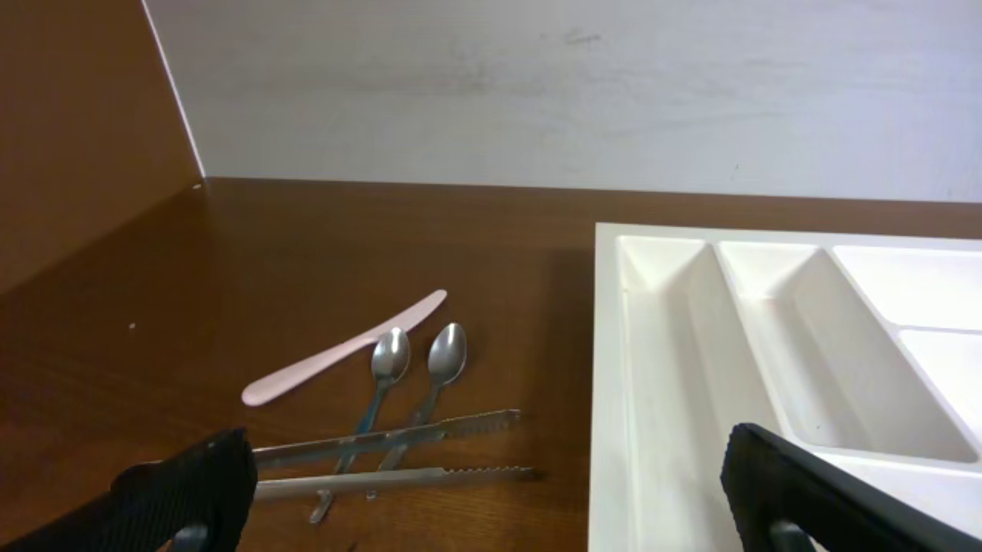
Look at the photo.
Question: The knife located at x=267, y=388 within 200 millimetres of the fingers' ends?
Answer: no

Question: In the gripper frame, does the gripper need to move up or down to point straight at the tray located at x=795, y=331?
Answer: down

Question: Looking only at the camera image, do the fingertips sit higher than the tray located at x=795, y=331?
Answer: no

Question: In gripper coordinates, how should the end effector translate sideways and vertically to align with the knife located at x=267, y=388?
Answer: left: 156 millimetres, down: 149 millimetres

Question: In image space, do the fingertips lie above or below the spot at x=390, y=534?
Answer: above

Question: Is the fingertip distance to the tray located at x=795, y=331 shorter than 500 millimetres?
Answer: yes

